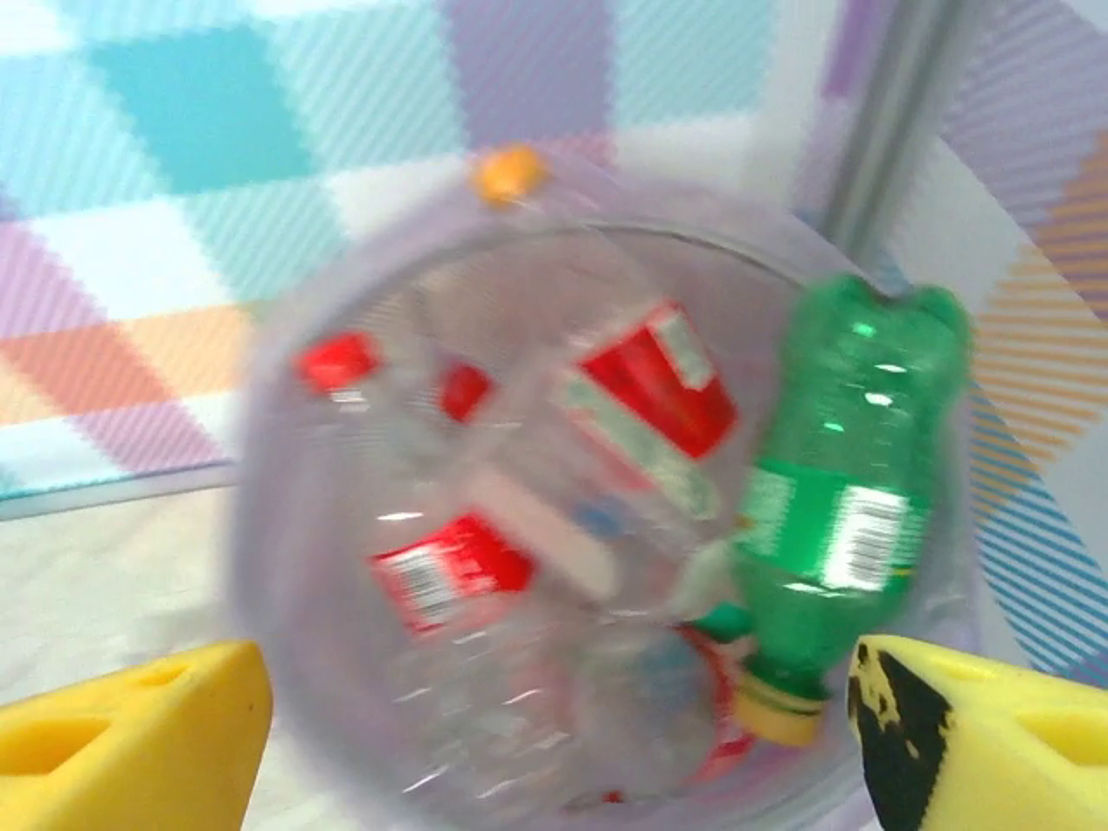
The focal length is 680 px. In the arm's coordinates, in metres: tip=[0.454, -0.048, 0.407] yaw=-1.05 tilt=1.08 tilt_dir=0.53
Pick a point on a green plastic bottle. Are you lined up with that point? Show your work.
Green plastic bottle: at (875, 367)
Going straight down, the gripper lands at: (569, 808)
Offset right in the image: about 0.103 m
Offset up in the image: about 0.116 m
Image right, in the arm's axes = (cos(yaw), sin(yaw)) = (cos(-1.05), sin(-1.05)) = (0.498, -0.867)
Image up, in the arm's axes = (-sin(yaw), cos(yaw)) = (0.867, 0.498)
Move = offset right * image right + offset up * image up = 0.103 * (0.498, -0.867) + 0.116 * (0.867, 0.498) = (0.152, -0.032) m
New position = tip + move = (0.454, -0.048) + (0.152, -0.032) = (0.606, -0.080) m
Length of the move = sqrt(0.152^2 + (-0.032)^2) = 0.155 m
Lined up (within 0.02 m)? 0.155 >= 0.02, so no
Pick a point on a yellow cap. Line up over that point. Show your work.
Yellow cap: at (509, 173)
Going straight down, the gripper lands at: (569, 808)
Offset right in the image: about -0.019 m
Offset up in the image: about 0.226 m
Image right, in the arm's axes = (cos(yaw), sin(yaw)) = (cos(-1.05), sin(-1.05)) = (0.498, -0.867)
Image up, in the arm's axes = (-sin(yaw), cos(yaw)) = (0.867, 0.498)
Move = offset right * image right + offset up * image up = -0.019 * (0.498, -0.867) + 0.226 * (0.867, 0.498) = (0.186, 0.129) m
New position = tip + move = (0.454, -0.048) + (0.186, 0.129) = (0.640, 0.081) m
Length of the move = sqrt(0.186^2 + 0.129^2) = 0.226 m
Lined up already (within 0.02 m)? 0.226 >= 0.02, so no
